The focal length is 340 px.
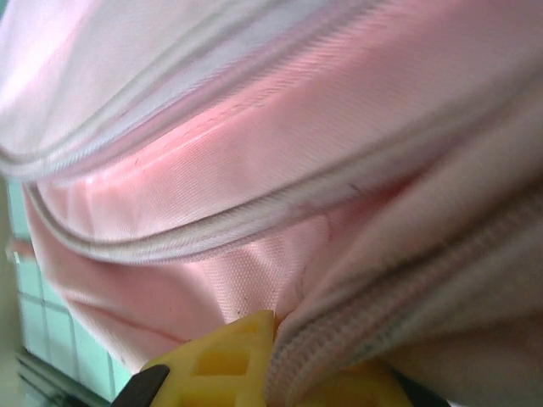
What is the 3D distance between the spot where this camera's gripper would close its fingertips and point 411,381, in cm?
4.2

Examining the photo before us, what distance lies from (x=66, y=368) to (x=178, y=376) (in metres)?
0.546

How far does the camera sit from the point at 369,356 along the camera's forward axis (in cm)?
6.6

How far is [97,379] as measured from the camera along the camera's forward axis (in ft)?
1.386

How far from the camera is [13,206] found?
1.836 ft

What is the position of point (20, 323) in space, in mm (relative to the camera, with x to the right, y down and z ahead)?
(-448, 208, 594)

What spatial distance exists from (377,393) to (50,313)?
1.903 ft

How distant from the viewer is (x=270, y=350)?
6.9 centimetres

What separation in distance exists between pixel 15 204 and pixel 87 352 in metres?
0.291

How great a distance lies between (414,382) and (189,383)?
39 millimetres

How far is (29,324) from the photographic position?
56.5 cm

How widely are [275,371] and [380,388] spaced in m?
0.019

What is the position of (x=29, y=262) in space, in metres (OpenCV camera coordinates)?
(-0.391, 0.089, 0.536)

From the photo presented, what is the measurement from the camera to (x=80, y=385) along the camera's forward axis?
1.502 ft

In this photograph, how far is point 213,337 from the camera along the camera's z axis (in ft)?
0.244

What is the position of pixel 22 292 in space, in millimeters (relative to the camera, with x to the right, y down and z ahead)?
(-428, 146, 570)

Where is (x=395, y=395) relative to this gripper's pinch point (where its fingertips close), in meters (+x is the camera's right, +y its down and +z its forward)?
(0.018, -0.004, -0.040)

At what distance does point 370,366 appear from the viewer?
62mm

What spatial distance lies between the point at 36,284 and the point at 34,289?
0.60 inches

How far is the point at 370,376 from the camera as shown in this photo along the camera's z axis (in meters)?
0.059
